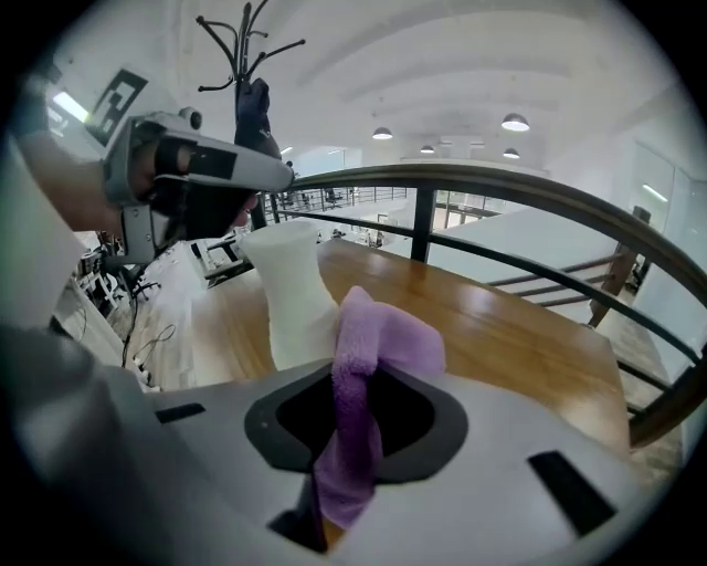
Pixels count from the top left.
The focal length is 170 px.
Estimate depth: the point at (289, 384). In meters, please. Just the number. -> 0.070
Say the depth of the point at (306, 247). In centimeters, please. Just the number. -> 12.0
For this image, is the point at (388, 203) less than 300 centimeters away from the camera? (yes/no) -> No
